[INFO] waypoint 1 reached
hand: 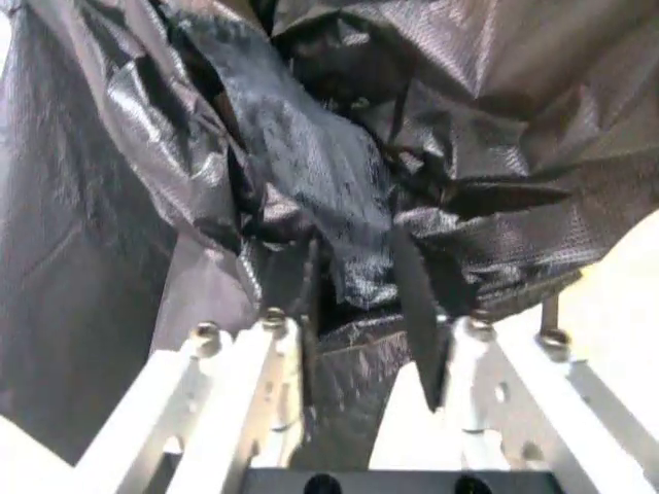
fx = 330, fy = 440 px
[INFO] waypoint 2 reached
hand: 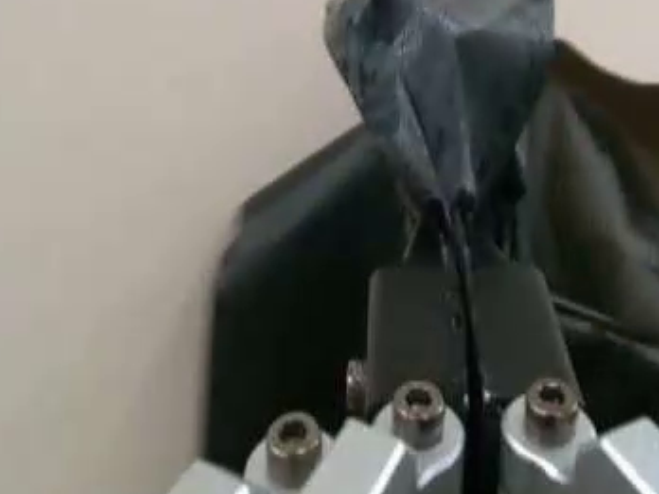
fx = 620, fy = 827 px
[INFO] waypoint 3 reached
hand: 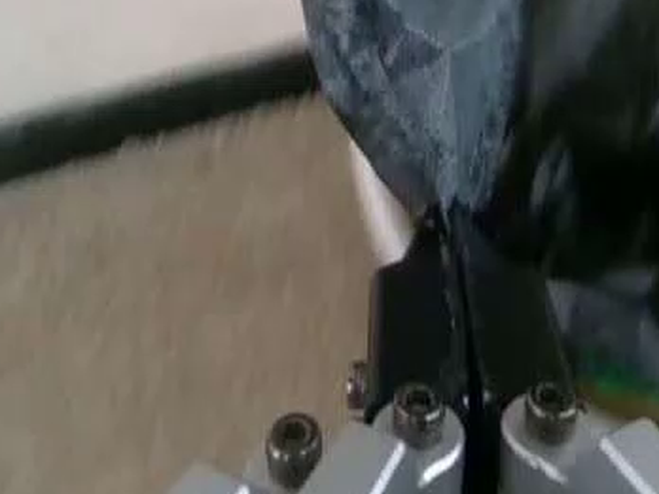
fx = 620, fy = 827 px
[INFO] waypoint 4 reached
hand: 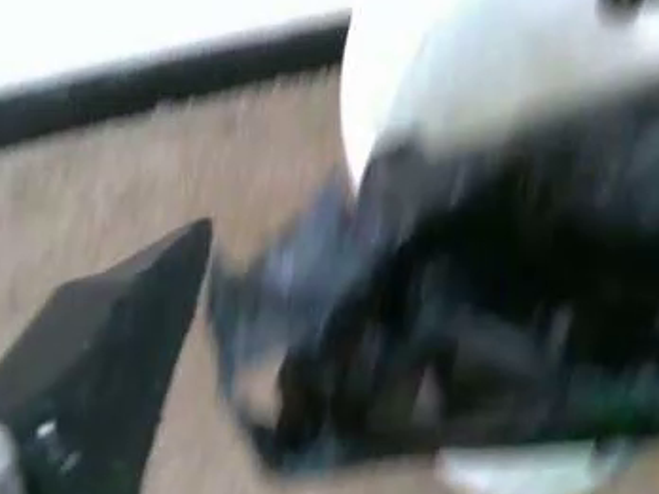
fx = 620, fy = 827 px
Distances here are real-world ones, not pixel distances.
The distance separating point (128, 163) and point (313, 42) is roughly 8 inches.
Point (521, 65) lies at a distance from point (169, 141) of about 15 inches.
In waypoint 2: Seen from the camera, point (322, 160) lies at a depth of 14 inches.
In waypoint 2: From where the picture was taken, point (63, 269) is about 13 inches away.
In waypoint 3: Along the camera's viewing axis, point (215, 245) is 21 inches out.
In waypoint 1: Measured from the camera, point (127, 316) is 8 inches away.
